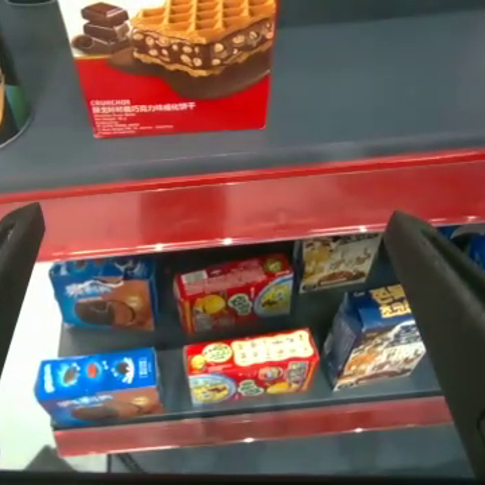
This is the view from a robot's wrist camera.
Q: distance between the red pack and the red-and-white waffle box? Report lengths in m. Around 0.390 meters.
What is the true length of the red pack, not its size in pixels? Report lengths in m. Around 0.148 meters.
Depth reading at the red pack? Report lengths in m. Around 0.564 meters.
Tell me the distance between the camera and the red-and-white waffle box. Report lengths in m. Around 0.210 meters.
